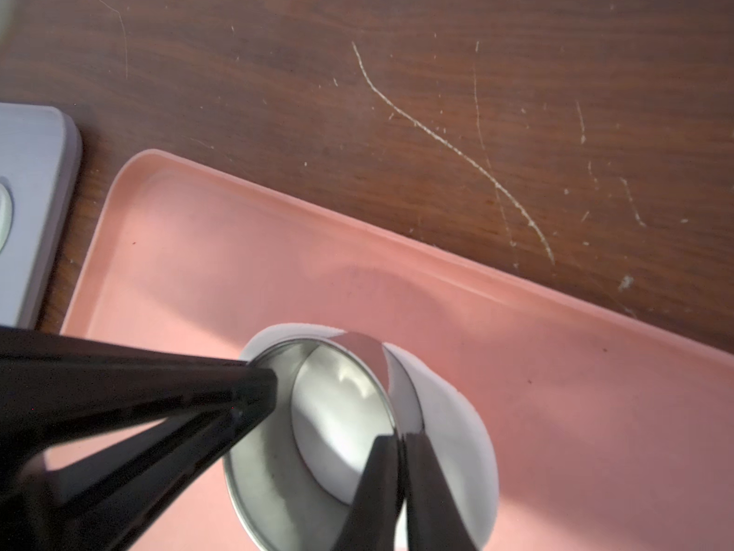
<question>Compute the left/right, up/down and forward/back components of the move to the lilac tray at pixel (37, 152), in the hand frame.
[1] 0.276 meters left / 0.060 meters up / 0.195 meters forward
[2] 0.276 meters right / 0.060 meters down / 0.195 meters forward
[3] 0.276 meters right / 0.060 meters up / 0.195 meters forward
[4] 0.276 meters left / 0.060 meters down / 0.195 meters forward</question>
<answer>[1] 0.276 meters left / 0.060 meters up / 0.195 meters forward</answer>
